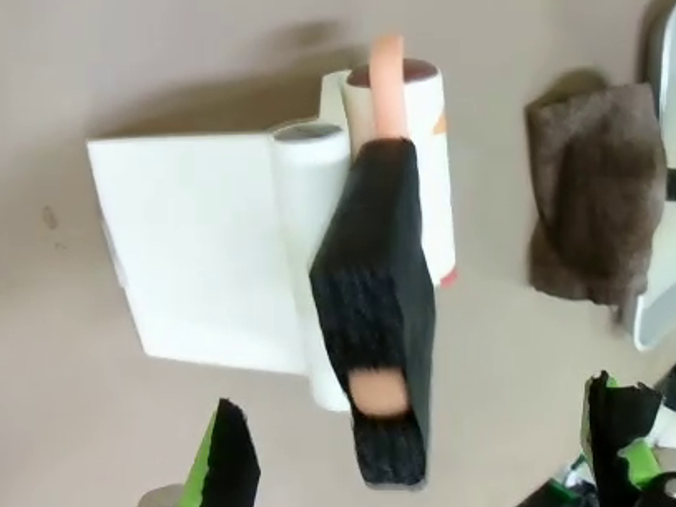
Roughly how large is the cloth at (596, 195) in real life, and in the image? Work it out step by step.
Real size ≈ 15.0 cm
Opposite edges: (595, 91), (599, 304)
Apparent size = √((599 − 595)² + (304 − 91)²) = 213 px
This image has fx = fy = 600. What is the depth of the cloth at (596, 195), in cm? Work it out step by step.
Depth = focal length × real size / apparent size = 600 × 15.0 / 213 = 42.3 cm
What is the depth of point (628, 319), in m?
0.59
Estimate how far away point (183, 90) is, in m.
0.23
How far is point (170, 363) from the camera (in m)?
0.27
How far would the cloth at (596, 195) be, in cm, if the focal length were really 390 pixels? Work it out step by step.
Depth = focal length × real size / apparent size = 390 × 15.0 / 213 = 27.5 cm
